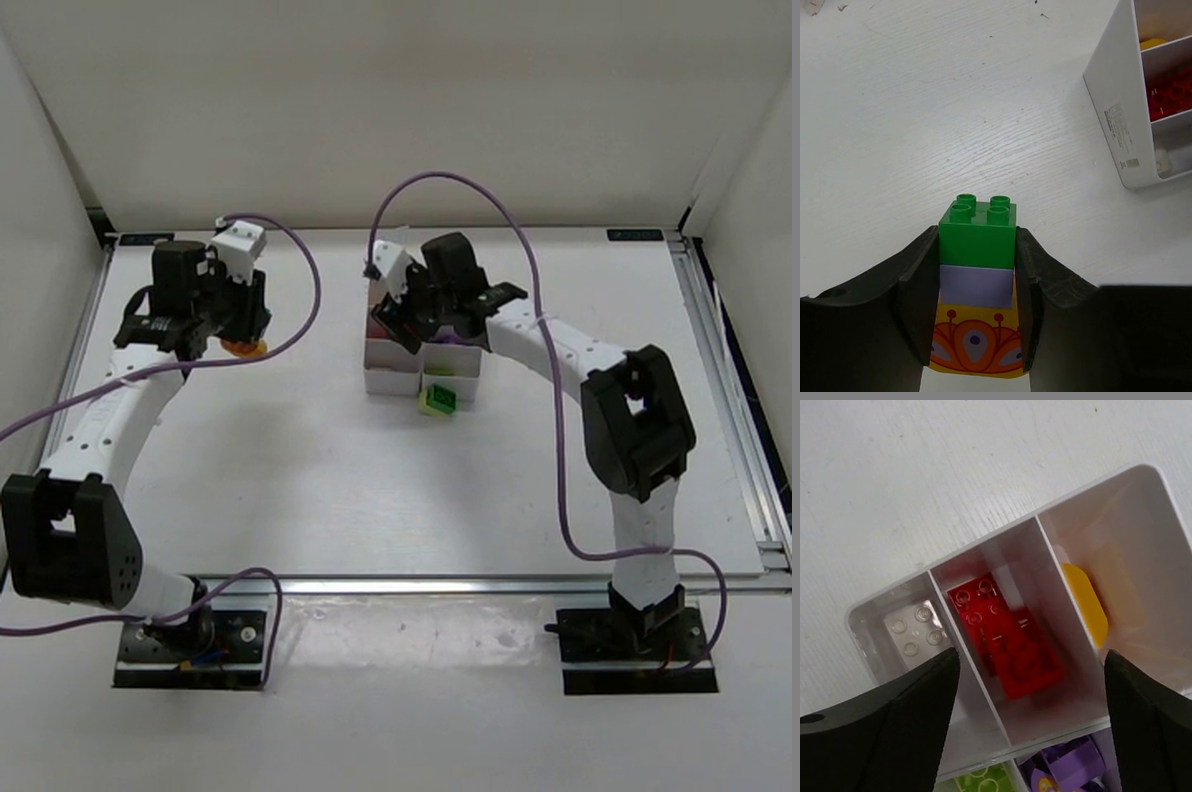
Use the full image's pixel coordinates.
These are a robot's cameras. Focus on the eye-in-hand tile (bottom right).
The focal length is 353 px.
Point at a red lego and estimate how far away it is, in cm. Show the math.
Position in the image: (1012, 646)
Opposite edges: (977, 652), (1035, 619)
Apparent span = √((1035 − 977)² + (652 − 619)²) = 67 px
Actual span ≈ 4.2 cm
Distance from the camera = focal length × actual span ÷ apparent span = 353 × 4.2 ÷ 67 = 22.1 cm
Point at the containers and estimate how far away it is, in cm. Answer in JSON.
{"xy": [1166, 568], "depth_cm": 15.4}
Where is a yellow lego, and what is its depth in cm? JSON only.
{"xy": [1085, 600], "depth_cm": 23.2}
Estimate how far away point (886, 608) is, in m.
0.21
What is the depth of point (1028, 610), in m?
0.22
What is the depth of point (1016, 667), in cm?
20.5
